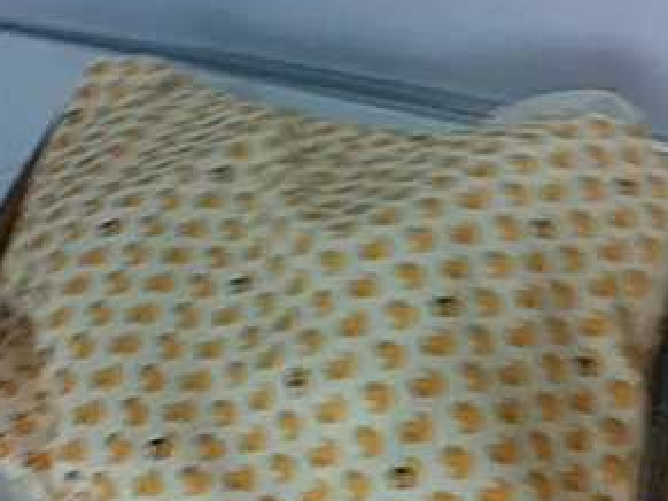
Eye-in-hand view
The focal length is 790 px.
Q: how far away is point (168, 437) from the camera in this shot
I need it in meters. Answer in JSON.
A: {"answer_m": 0.399}
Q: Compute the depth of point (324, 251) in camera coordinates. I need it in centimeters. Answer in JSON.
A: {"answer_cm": 43.1}
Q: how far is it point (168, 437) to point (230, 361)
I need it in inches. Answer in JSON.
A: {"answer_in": 2.0}
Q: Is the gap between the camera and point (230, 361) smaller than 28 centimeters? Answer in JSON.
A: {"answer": false}
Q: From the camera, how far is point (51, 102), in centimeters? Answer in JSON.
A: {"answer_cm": 76.5}
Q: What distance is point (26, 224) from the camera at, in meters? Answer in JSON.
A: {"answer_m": 0.492}
